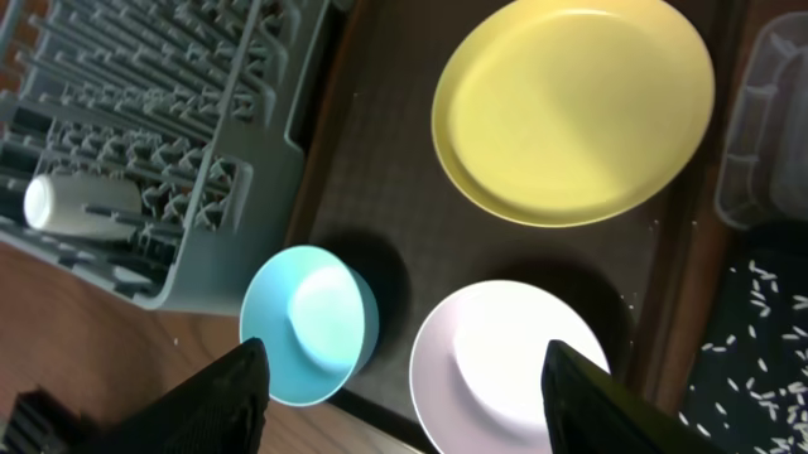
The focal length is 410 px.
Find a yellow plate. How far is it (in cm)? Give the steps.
Location: (573, 106)
Edge pixels: (432, 113), (710, 113)
Span in the image = 710 - 432 = 278 px
Real span ~ 18.5 cm
Depth = focal length * real span / span in the image = 410 * 18.5 / 278 = 27.3 cm
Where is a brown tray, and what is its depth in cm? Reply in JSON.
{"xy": [383, 209], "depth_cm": 35.6}
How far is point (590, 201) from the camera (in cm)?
28.5
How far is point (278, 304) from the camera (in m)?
0.36
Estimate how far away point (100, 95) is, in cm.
57.1
